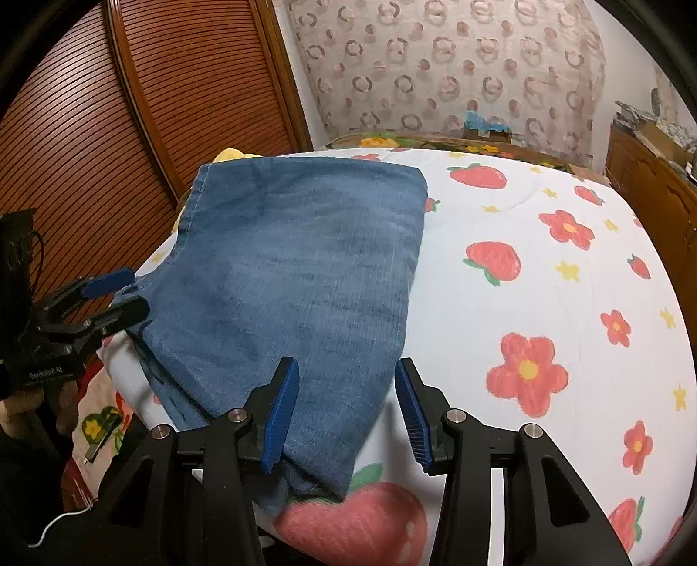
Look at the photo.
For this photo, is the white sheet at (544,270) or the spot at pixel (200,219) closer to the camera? white sheet at (544,270)
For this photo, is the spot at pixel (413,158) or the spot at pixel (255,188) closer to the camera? spot at pixel (255,188)
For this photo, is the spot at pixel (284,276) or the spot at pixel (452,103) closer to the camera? spot at pixel (284,276)
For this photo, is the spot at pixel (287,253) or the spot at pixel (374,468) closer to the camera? spot at pixel (374,468)
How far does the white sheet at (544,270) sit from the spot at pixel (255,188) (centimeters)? 26.8
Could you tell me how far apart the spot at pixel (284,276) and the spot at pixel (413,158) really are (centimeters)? 26.2
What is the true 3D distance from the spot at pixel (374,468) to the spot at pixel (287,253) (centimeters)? 15.9
